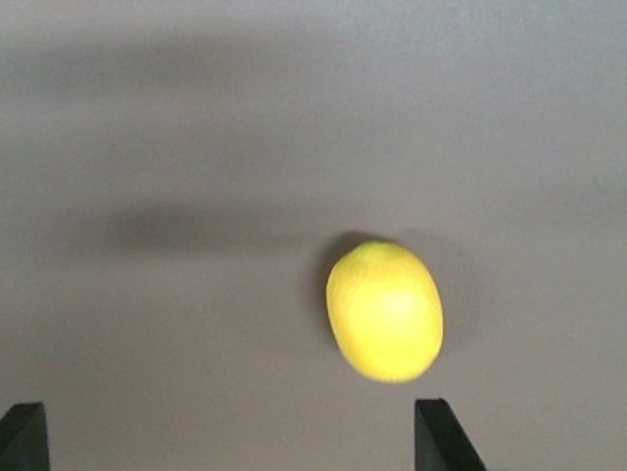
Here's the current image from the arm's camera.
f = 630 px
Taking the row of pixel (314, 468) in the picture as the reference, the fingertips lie above it.
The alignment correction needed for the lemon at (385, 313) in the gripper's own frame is 2.7 in to the right and 1.0 in down.
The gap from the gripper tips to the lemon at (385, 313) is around 6.6 in.
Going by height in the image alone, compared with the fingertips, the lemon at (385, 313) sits higher.
